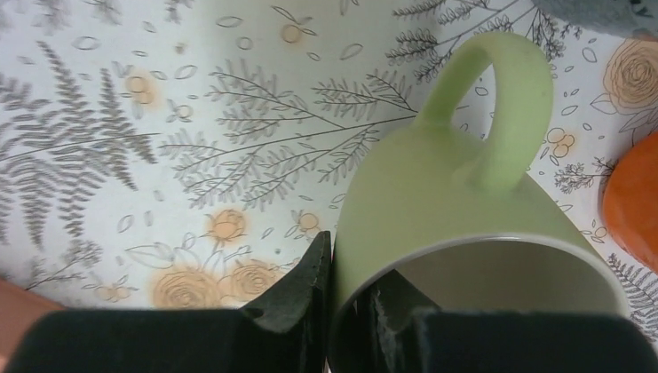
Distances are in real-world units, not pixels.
### How far is the spot at column 412, row 205 away from the spot at column 313, row 142?
Around 10.9 centimeters.

### Seen from the camera, which is farther off, the spot at column 469, row 198 or the spot at column 621, row 67?
Probably the spot at column 621, row 67.

### What's the distance to the spot at column 243, row 191 from the camera position?
Looks like 20.9 centimeters.

### Which is nearer to us in this shot, the spot at column 412, row 205 or the spot at column 66, row 219?
I'd say the spot at column 412, row 205.

### Give me the range from the camera to the spot at column 204, row 59.
The spot at column 204, row 59 sits about 18.6 centimeters away.

### Compute the depth of the spot at column 313, row 142 in camera coordinates.
I'd estimate 20.0 centimeters.

